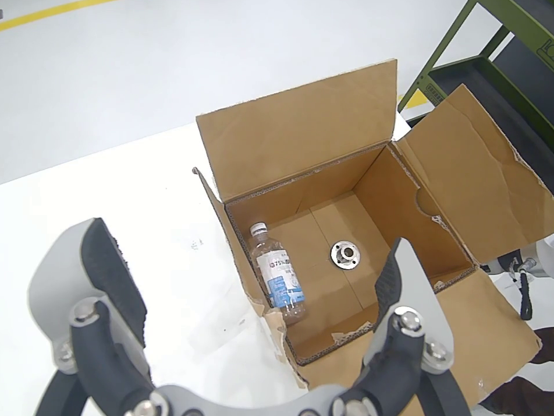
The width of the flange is 5.9 cm.
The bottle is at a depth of 45.0 cm.
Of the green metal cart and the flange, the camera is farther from the green metal cart.
